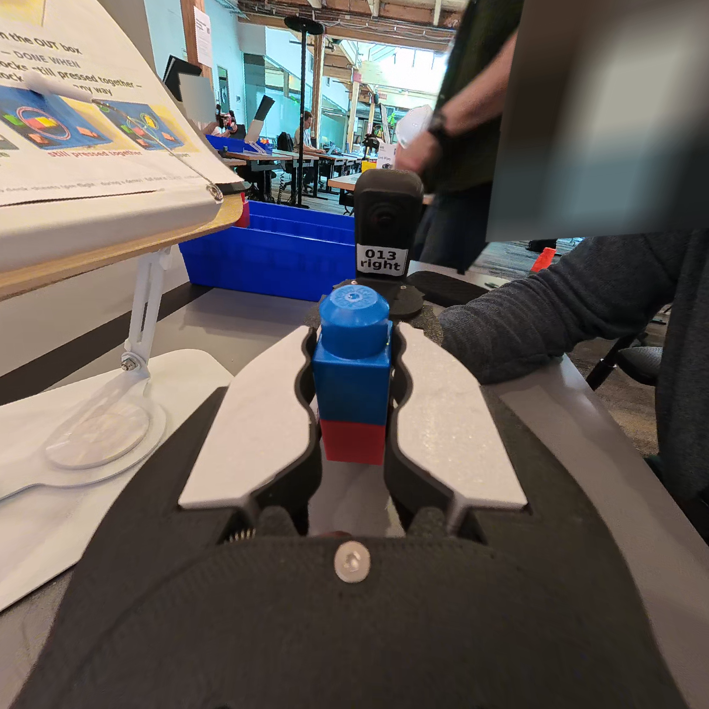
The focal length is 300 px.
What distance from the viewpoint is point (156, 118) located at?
0.710 feet

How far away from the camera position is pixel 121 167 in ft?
0.550

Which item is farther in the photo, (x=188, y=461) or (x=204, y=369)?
(x=204, y=369)

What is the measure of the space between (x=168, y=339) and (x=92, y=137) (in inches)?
8.88

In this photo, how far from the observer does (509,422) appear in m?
0.080

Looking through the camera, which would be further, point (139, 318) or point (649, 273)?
point (649, 273)

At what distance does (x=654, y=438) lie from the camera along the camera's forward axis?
4.756ft

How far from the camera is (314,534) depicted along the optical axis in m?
0.202

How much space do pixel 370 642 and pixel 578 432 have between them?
373 mm

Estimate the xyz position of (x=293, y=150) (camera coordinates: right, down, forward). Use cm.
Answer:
(-98.5, -331.4, 482.3)

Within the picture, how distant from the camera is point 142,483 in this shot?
0.212ft

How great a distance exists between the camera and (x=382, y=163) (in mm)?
1729

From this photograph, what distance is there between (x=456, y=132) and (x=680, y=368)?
2.200 ft

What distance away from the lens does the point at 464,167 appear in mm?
772

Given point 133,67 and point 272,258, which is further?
point 272,258

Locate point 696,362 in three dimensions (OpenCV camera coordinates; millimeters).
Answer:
(317, 8, 276)

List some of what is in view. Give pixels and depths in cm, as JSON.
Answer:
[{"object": "white stand", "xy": [134, 345], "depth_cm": 27.2}, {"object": "red mega block", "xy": [353, 441], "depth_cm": 14.2}, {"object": "blue mega block", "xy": [351, 368], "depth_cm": 11.4}]

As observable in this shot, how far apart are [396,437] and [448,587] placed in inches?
1.31
